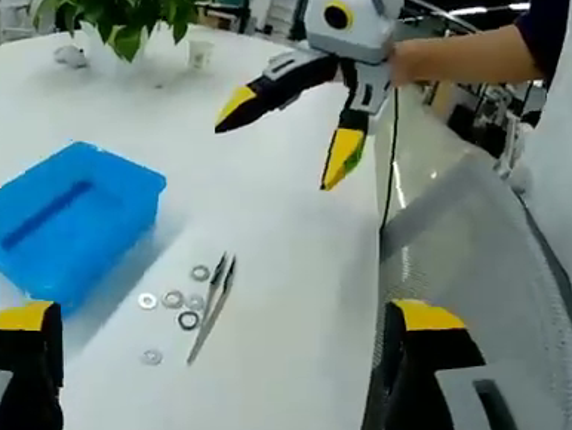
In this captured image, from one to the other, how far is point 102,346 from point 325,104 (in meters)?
0.783

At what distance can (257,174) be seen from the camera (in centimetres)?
43.7

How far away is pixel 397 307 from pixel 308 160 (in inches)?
16.83

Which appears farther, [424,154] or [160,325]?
[424,154]

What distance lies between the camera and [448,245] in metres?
0.316

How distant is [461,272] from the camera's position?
0.277 metres

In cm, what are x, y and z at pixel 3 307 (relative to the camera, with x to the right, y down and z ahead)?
(-21.4, 8.8, 16.5)

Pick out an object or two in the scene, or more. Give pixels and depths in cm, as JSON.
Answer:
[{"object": "washers", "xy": [171, 303], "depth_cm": 24.2}, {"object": "container", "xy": [61, 224], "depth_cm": 24.9}]

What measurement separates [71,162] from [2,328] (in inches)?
10.81

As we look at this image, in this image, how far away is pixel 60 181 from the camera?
0.265m

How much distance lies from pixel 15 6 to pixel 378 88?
3.329 m

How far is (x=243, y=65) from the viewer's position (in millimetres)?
919

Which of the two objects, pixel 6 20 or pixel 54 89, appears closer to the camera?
pixel 54 89

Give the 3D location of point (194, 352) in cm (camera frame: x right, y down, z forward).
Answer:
(-6.4, 10.7, 21.6)

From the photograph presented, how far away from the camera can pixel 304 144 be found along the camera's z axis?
564 millimetres

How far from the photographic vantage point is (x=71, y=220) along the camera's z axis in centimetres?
25.8

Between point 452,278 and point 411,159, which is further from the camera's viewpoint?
point 411,159

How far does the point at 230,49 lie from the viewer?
1.099 m
